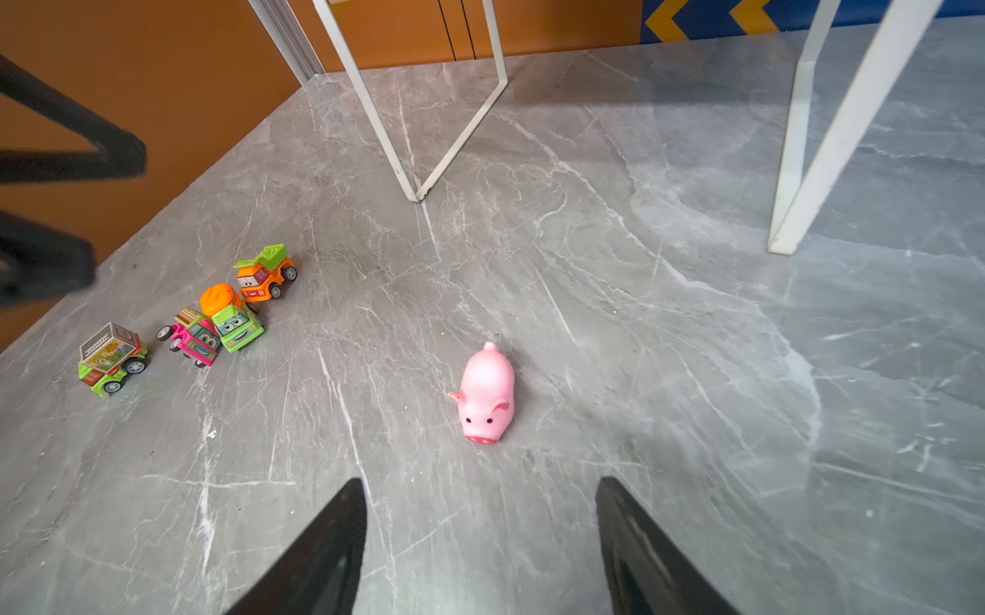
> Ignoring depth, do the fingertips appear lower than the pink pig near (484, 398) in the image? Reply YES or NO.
YES
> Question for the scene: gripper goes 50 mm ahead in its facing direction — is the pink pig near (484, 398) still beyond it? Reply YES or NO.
YES
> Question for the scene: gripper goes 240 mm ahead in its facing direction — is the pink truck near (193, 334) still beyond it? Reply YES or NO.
NO
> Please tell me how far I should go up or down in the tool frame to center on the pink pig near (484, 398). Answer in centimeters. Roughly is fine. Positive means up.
-4
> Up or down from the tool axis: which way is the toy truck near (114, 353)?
down
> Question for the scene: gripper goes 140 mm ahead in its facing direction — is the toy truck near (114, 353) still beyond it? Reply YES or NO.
YES
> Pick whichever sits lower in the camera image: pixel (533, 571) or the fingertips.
pixel (533, 571)
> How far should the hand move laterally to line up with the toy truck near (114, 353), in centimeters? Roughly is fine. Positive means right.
-31
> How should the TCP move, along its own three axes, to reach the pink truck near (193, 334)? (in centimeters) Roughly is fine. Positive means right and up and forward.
(-23, -7, 18)
